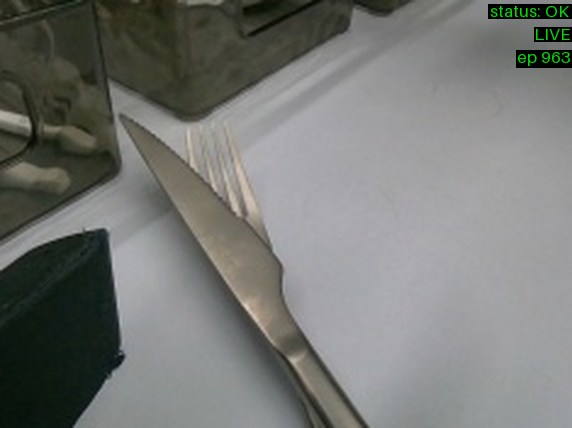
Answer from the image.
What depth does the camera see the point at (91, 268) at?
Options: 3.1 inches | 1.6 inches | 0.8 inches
3.1 inches
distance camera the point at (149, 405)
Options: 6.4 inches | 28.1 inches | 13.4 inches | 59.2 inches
6.4 inches
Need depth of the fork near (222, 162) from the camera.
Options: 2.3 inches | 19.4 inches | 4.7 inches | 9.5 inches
9.5 inches
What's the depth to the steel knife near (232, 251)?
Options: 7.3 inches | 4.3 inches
7.3 inches
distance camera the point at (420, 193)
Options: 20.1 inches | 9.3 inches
9.3 inches
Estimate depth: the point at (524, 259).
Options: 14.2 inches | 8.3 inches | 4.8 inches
8.3 inches
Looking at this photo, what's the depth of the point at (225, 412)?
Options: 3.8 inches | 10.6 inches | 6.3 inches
6.3 inches
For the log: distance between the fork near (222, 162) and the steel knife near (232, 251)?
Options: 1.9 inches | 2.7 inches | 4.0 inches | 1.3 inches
2.7 inches
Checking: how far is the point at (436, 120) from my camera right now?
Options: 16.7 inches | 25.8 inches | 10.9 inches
10.9 inches
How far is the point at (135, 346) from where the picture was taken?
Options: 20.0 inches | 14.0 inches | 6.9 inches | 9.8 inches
6.9 inches
